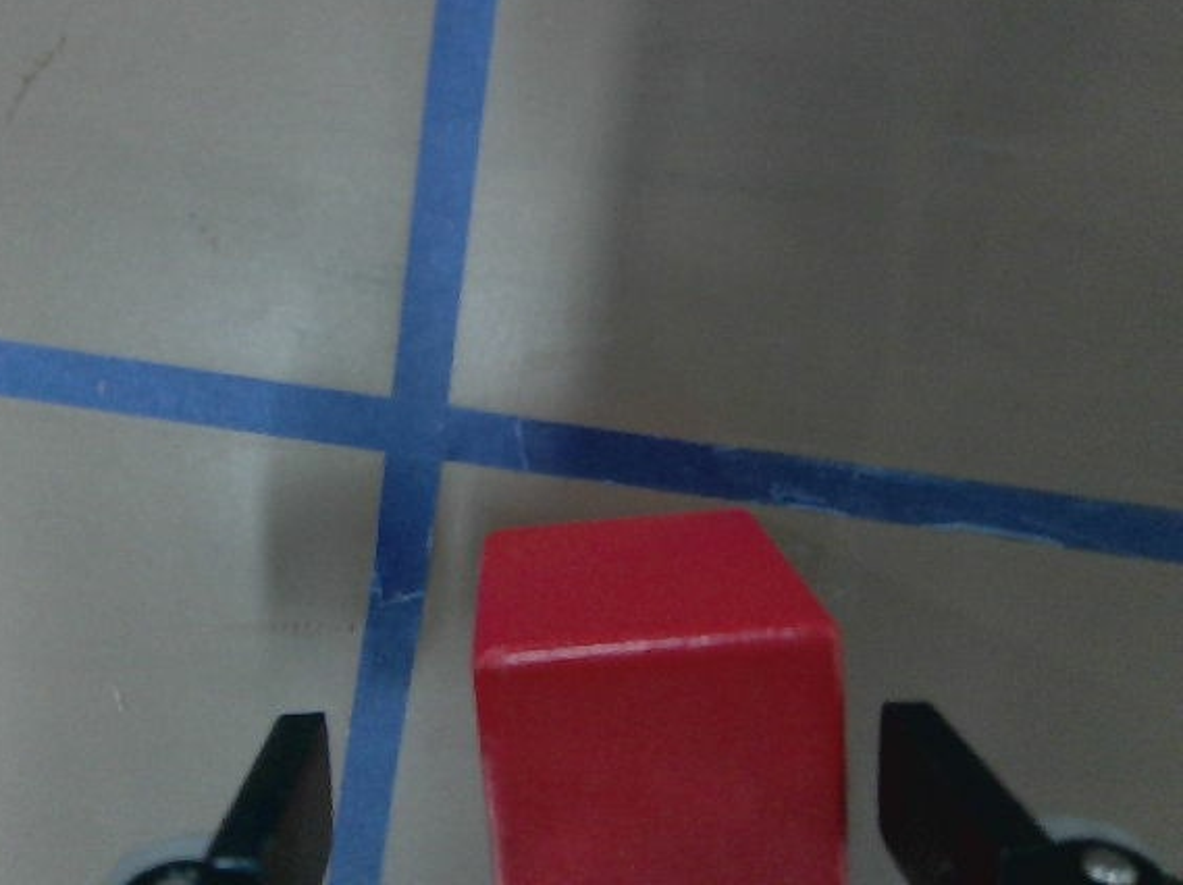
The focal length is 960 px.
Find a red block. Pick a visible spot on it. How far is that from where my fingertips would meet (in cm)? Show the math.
Where the fingertips would meet: at (598, 735), depth ≈ 16.0 cm
Red block: at (658, 657), depth ≈ 13.0 cm
Forward = object depth - fingertip depth = 13.0 - 16.0 = -3.0 cm
Right of the fingertips ≈ 0.6 cm
Down from the fingertips ≈ -2.2 cm
Distance = √(forward² + right² + down²) = √((-3.0)² + 0.6² + (-2.2)²) = 3.8 cm
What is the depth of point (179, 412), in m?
0.171
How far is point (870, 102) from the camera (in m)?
0.163
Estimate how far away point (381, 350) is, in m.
0.169
